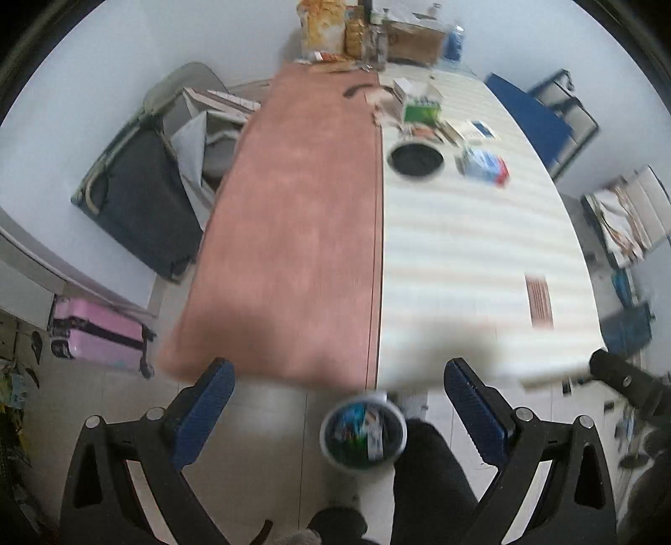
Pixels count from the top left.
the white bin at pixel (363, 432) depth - 689 mm
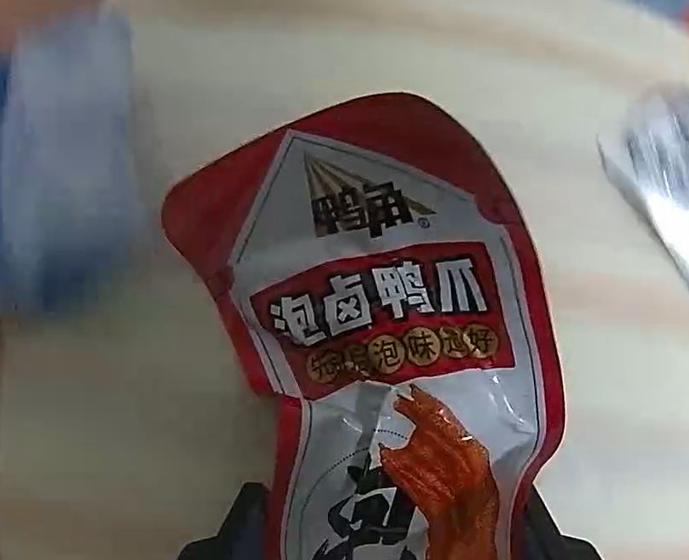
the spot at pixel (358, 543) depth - 96 mm
